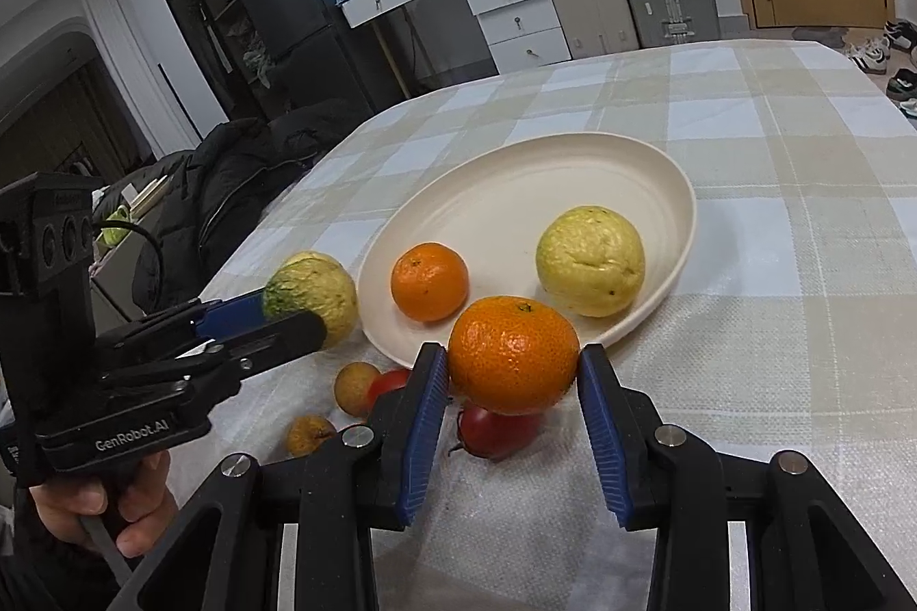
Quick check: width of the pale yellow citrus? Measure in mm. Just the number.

48

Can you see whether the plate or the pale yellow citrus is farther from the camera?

plate

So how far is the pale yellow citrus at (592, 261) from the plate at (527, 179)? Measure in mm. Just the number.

155

